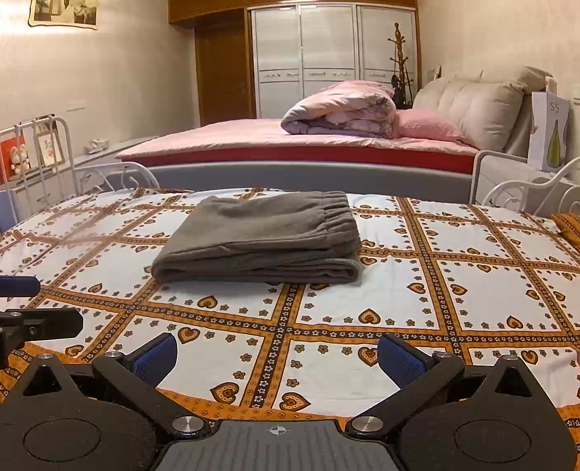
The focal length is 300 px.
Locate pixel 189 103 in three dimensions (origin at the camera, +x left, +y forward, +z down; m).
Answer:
(1.513, 4.226, -2.068)

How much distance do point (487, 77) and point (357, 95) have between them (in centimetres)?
81.3

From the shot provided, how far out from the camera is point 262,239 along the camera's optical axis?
15.64 inches

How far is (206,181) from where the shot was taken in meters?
1.394

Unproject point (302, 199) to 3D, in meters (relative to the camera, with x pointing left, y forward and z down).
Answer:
(-0.022, 0.525, -0.062)

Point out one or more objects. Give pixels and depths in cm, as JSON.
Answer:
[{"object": "wardrobe", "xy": [331, 54], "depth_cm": 342.3}, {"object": "rolled quilt", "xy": [340, 109], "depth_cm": 136.3}, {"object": "pillow", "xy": [426, 125], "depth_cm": 133.9}]

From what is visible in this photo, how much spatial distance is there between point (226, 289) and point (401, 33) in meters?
4.108

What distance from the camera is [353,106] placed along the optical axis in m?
1.333

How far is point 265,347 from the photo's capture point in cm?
30.1

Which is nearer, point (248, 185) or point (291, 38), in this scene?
point (248, 185)

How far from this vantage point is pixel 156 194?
33.48 inches

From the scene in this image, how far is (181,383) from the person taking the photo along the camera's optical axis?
25.2 centimetres

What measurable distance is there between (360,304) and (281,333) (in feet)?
0.348

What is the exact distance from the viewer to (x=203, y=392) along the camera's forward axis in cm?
24.4

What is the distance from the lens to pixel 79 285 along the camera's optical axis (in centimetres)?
40.5

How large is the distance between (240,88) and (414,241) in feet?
13.681

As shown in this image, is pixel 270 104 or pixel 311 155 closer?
pixel 311 155
